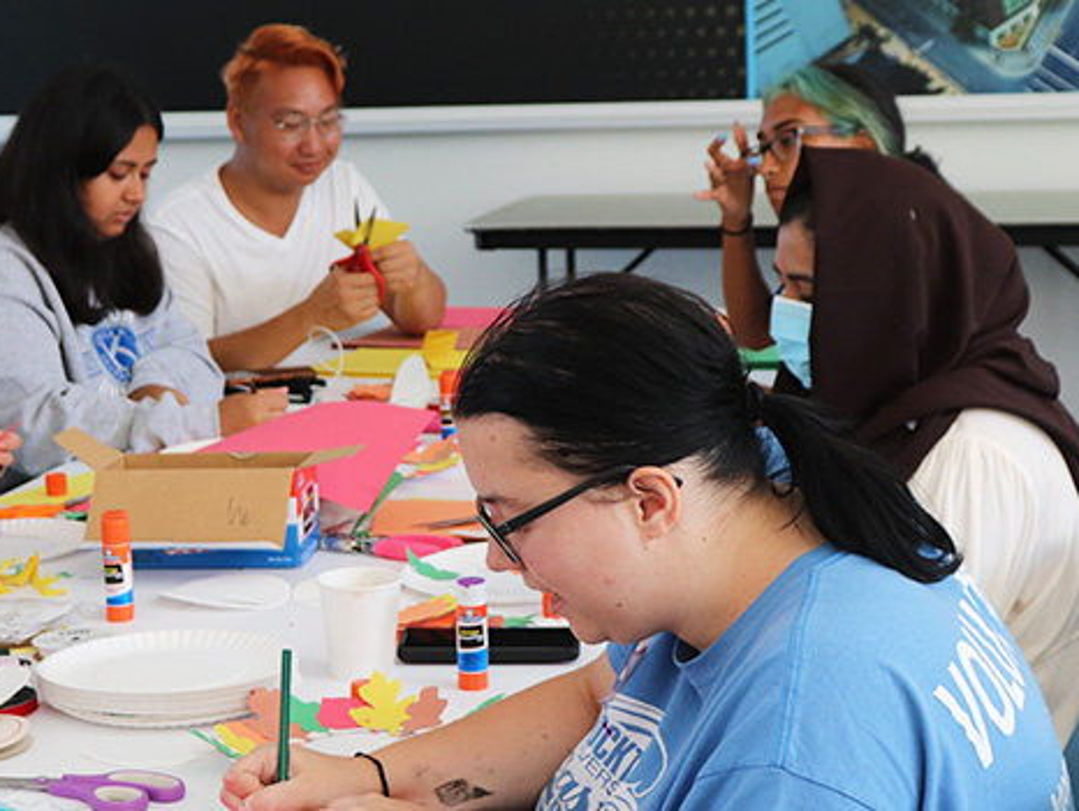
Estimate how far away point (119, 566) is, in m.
1.735
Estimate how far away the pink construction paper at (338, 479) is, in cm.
238.7
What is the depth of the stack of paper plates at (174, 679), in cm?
154.0
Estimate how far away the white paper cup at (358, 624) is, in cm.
154.7
